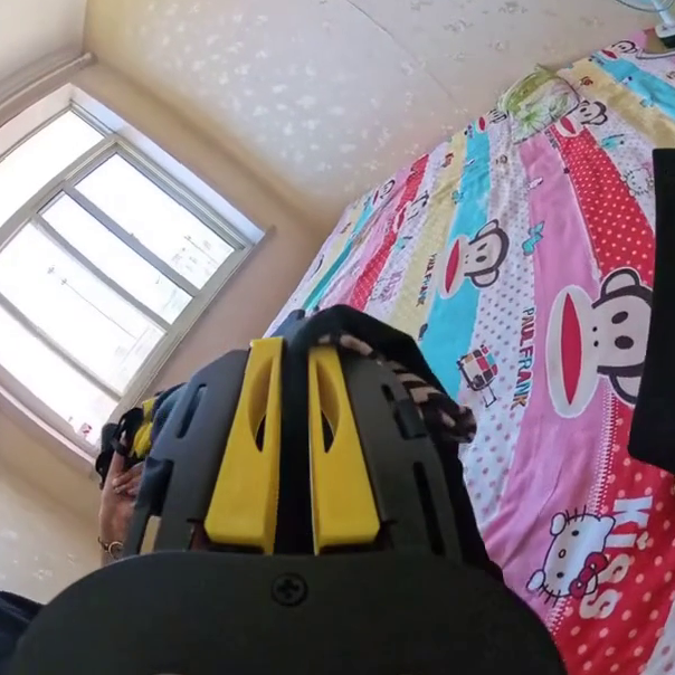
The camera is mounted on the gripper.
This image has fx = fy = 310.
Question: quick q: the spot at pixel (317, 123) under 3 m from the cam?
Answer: yes

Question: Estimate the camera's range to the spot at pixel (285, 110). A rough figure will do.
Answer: 2.0 m

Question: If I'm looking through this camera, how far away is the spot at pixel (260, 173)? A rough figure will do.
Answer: 2.6 m

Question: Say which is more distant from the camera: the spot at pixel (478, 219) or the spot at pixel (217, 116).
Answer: the spot at pixel (217, 116)

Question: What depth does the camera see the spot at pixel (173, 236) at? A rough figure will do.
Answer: 2.5 m

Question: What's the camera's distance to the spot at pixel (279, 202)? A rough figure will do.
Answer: 2.8 m

